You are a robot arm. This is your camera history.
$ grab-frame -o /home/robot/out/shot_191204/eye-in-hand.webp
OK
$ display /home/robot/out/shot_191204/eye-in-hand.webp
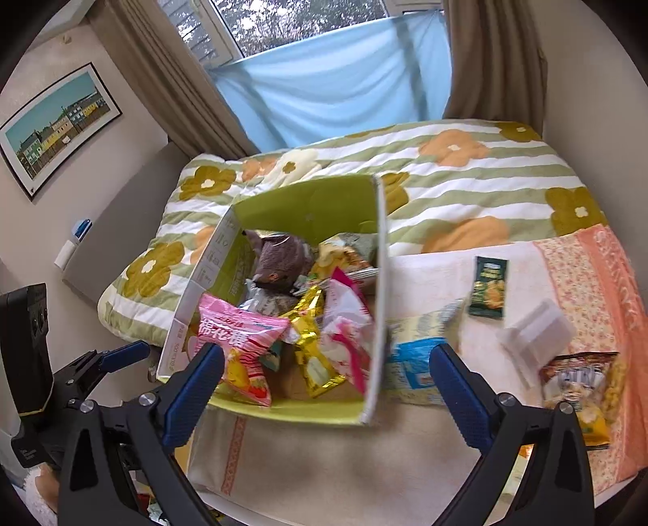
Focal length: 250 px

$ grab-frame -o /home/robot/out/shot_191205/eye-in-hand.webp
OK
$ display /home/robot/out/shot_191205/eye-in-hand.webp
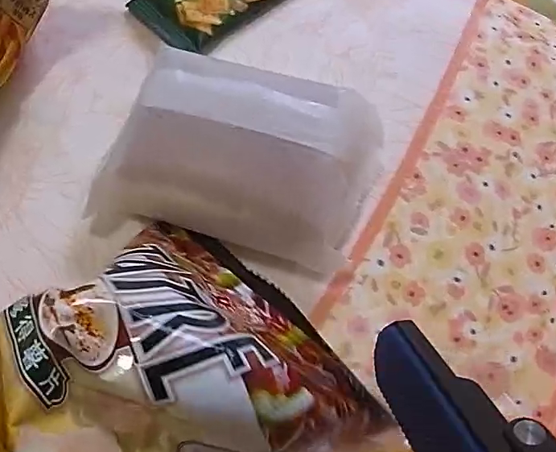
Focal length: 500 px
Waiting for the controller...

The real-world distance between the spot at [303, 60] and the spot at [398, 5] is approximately 6 cm.
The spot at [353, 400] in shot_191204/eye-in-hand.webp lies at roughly 26 cm from the camera.
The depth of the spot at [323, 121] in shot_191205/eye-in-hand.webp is 17 cm.
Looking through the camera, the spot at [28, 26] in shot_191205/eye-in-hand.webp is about 19 cm away.
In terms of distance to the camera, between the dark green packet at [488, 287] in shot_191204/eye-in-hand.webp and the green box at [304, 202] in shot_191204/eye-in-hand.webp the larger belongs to the green box.
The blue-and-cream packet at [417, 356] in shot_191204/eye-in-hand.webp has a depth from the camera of 21 cm.
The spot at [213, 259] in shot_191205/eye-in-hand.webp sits 17 cm from the camera.
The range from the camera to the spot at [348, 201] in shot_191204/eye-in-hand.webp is 35 cm.
